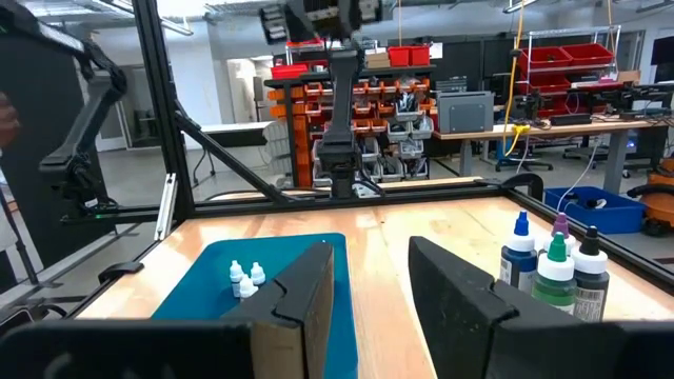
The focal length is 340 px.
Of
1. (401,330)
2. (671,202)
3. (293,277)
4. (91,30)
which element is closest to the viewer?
(293,277)

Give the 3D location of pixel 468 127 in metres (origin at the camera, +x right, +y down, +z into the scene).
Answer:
(0.870, -0.433, 2.290)

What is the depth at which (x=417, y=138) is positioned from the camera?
7.372 feet

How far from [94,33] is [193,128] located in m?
4.643

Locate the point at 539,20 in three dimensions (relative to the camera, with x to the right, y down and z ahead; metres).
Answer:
(2.728, -2.343, 4.559)

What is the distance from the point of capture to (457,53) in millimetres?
4210

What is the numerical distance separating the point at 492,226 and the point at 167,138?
0.687 m

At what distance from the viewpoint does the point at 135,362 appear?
34 millimetres

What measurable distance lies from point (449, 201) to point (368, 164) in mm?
1626

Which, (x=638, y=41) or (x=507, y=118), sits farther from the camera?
(x=638, y=41)

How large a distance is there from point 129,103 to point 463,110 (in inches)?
168.79

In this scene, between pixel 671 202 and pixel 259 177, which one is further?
pixel 671 202

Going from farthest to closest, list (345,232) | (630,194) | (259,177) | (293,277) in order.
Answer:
(630,194) > (259,177) > (345,232) > (293,277)

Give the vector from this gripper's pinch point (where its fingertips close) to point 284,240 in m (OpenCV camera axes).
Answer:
(-0.088, 0.050, 0.360)

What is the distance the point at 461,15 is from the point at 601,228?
3430 millimetres

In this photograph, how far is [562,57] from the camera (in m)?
3.554

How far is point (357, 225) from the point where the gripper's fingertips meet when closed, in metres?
0.564

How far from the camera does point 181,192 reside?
765 millimetres

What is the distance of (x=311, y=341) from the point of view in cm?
6.4

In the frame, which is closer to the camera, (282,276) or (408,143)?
(282,276)

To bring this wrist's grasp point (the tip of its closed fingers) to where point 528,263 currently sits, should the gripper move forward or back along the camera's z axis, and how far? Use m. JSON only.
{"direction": "forward", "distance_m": 0.239}

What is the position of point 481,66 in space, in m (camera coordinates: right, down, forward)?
(1.781, -1.572, 4.220)

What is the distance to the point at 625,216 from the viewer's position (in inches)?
91.34

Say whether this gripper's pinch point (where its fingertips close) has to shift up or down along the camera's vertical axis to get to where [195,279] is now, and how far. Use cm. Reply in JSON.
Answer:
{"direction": "down", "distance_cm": 8.7}

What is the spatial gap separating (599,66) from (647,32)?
1930mm

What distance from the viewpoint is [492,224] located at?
617 millimetres

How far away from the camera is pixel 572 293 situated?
293 mm
